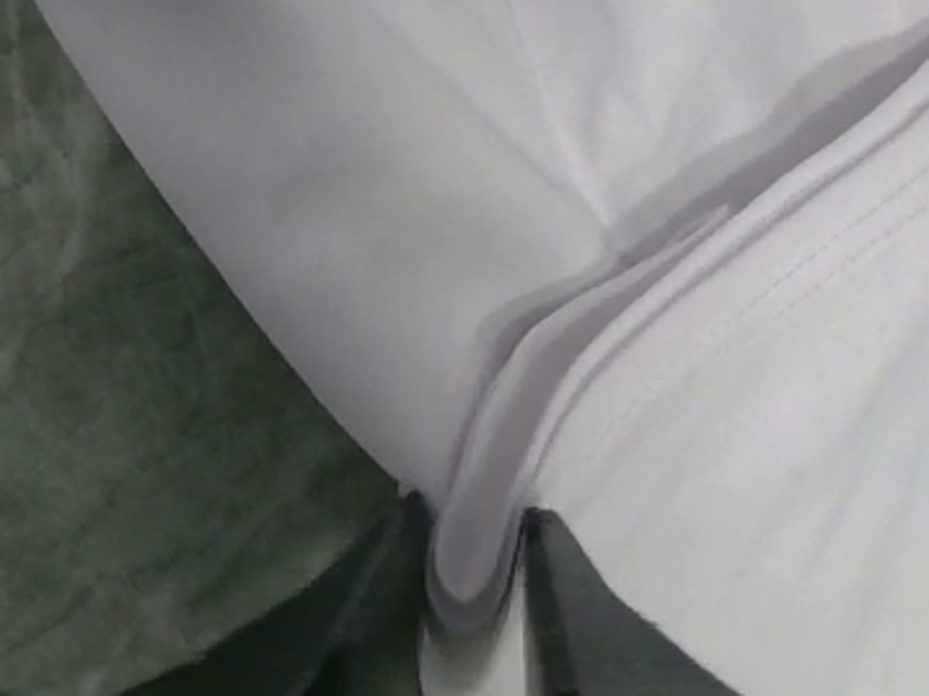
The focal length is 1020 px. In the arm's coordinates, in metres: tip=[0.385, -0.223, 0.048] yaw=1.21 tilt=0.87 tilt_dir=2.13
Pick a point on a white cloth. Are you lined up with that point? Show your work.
White cloth: at (531, 89)
Spot straight below the gripper: (387, 483)
Offset right in the picture ≈ 0.026 m
Offset up in the picture ≈ 0.064 m
Picture right, in the arm's axes = (cos(yaw), sin(yaw)) = (cos(1.21), sin(1.21)) = (0.353, 0.936)
Picture up, in the arm's axes = (-sin(yaw), cos(yaw)) = (-0.936, 0.353)
Move = offset right · picture right + offset up · picture up = 0.026 · (0.353, 0.936) + 0.064 · (-0.936, 0.353) = (-0.051, 0.047) m
Goal = tip + move = (0.385, -0.223) + (-0.051, 0.047) = (0.334, -0.176) m
Length of the move = √((-0.051)² + 0.047²) = 0.069 m
Lined up (within 0.02 m)? 0.069 ≥ 0.02, so no
